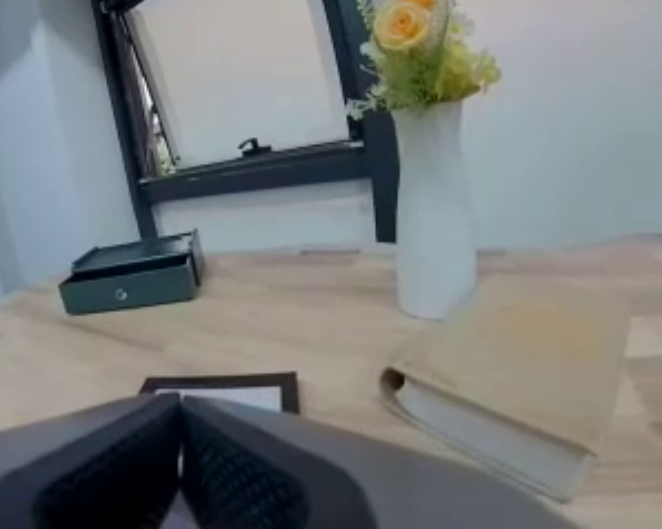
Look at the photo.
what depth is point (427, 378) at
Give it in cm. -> 25.2
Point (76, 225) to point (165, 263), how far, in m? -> 0.693
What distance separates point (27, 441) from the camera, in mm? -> 51
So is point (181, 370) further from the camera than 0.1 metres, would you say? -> yes
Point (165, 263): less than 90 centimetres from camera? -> yes
